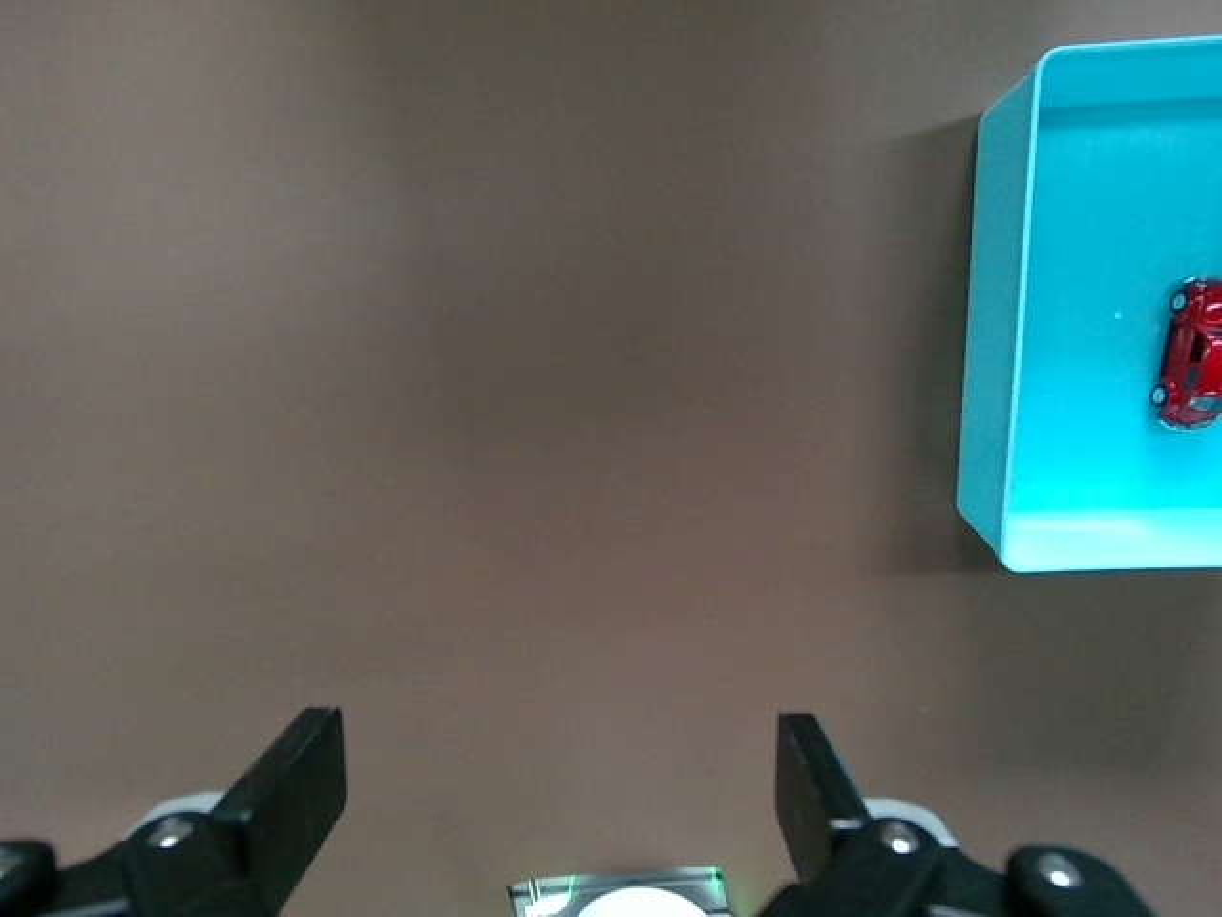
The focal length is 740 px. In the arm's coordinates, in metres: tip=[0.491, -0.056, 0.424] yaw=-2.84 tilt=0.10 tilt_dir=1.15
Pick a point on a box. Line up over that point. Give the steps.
Box: at (1003, 325)
Where the gripper would land: (631, 435)
Offset right in the image ≈ 0.247 m
Offset up in the image ≈ 0.083 m
Image right, in the arm's axes = (cos(yaw), sin(yaw)) = (cos(-2.84), sin(-2.84)) = (-0.955, -0.297)
Image up, in the arm's axes = (-sin(yaw), cos(yaw)) = (0.297, -0.955)
Move = offset right · image right + offset up · image up = 0.247 · (-0.955, -0.297) + 0.083 · (0.297, -0.955) = (-0.211, -0.153) m
Goal = tip + move = (0.491, -0.056) + (-0.211, -0.153) = (0.280, -0.209) m
Distance to move = √((-0.211)² + (-0.153)²) = 0.261 m
Lined up already (within 0.02 m)? 0.261 ≥ 0.02, so no
